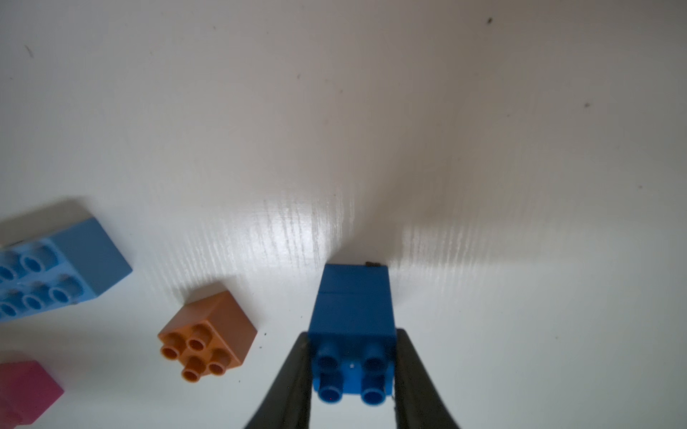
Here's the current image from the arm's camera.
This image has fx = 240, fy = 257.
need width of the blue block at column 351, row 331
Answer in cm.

3.0 cm

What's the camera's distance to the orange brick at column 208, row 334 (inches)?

4.6 in

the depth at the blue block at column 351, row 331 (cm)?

8.1 cm

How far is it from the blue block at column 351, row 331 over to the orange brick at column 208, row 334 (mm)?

79 mm

